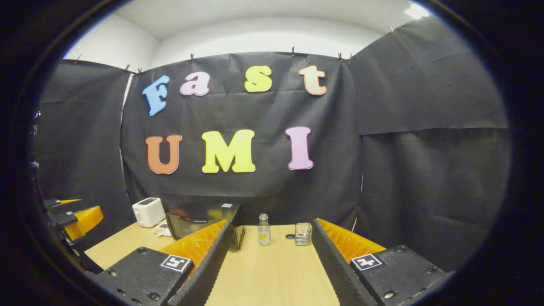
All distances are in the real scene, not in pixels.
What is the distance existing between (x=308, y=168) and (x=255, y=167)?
342mm

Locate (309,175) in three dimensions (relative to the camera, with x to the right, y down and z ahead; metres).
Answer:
(0.239, 0.162, 1.018)

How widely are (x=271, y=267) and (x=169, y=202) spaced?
0.790 meters

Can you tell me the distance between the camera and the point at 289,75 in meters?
1.091

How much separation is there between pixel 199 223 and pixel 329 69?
1444mm

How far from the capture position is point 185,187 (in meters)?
0.968

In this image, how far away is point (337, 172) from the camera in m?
1.016

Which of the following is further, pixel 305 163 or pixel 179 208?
pixel 305 163

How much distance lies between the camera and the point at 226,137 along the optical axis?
1.040 meters

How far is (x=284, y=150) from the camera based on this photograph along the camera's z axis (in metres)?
1.031

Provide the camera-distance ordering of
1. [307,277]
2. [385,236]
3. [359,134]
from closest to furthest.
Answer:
[307,277]
[385,236]
[359,134]

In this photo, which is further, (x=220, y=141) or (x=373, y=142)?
(x=220, y=141)

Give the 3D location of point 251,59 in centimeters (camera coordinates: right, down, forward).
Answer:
(-15.8, -86.1, 110.5)

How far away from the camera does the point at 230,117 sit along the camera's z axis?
1055 millimetres

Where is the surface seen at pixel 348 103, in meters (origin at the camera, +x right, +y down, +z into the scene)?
(0.560, -0.412, 1.044)

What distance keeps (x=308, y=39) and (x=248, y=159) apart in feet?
4.391

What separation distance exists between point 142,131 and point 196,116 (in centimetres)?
43.0

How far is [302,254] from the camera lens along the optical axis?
22.01 inches

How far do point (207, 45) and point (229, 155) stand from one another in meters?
1.197

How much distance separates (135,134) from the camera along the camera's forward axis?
0.837 m

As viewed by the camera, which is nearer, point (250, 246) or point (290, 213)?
point (250, 246)

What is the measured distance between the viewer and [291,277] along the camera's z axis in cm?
41.0

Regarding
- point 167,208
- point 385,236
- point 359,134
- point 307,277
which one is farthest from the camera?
point 359,134
